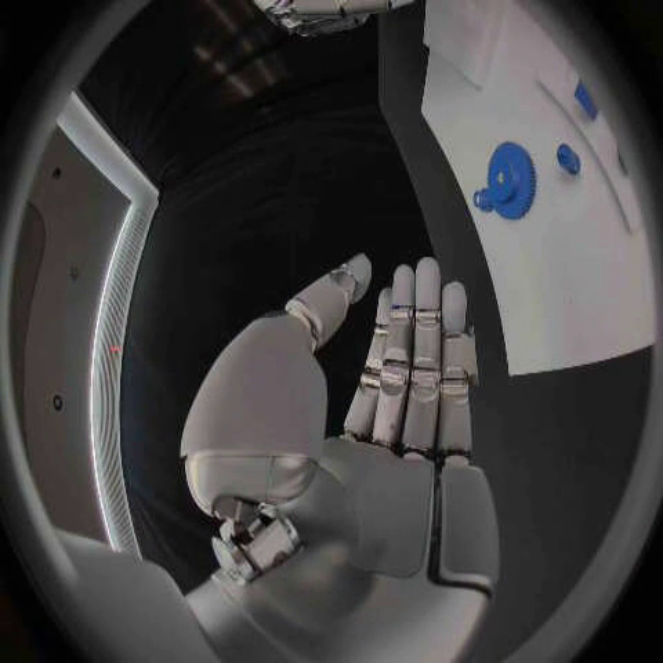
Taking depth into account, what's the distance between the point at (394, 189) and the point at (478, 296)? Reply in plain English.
~62.5 centimeters
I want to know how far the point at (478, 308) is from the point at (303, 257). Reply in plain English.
59.8 centimeters
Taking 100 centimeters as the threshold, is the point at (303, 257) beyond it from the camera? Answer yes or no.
No.
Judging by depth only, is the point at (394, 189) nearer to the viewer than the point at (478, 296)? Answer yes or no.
No.
